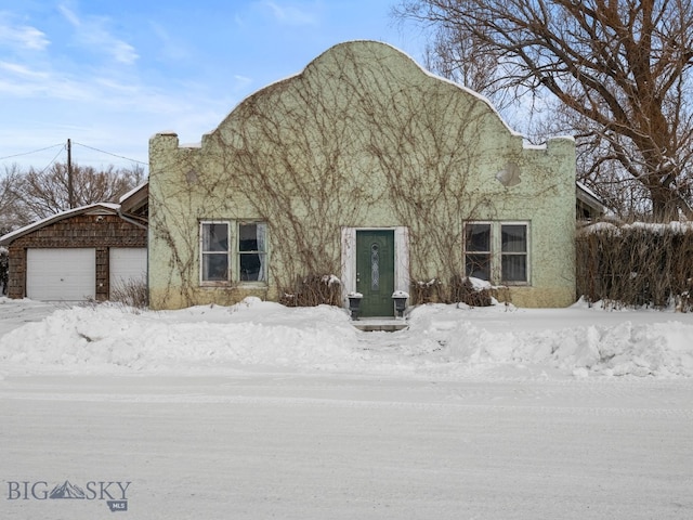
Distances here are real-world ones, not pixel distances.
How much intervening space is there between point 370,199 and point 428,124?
2396 mm

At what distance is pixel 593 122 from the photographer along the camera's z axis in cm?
2381

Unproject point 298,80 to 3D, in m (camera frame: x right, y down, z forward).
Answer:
(-1.21, -4.50, 15.52)

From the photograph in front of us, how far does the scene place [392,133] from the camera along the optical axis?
15.4m

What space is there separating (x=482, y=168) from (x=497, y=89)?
40.0ft

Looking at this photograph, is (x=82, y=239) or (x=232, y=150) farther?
(x=82, y=239)

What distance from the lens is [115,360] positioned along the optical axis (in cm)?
927

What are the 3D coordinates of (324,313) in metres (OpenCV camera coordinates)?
(-0.51, 1.22, 14.09)

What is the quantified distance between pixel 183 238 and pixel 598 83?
17.4 meters

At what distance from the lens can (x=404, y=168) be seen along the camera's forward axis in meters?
15.4

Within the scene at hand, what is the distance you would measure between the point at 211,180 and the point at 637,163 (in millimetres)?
15563

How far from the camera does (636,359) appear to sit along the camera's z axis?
27.2ft

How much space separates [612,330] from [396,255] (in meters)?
6.95

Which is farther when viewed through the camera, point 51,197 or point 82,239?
point 51,197

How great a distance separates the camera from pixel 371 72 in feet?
50.8

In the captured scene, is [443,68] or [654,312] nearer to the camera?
[654,312]

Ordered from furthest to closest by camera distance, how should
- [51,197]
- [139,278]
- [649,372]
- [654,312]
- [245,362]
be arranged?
1. [51,197]
2. [139,278]
3. [654,312]
4. [245,362]
5. [649,372]

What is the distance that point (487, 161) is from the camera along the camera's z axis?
602 inches

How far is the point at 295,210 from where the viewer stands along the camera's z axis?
15.4 m

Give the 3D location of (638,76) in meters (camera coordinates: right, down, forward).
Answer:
(10.75, -6.76, 22.75)

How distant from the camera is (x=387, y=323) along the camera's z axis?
1353cm

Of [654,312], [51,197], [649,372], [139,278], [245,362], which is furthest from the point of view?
[51,197]

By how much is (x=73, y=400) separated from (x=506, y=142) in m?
11.9
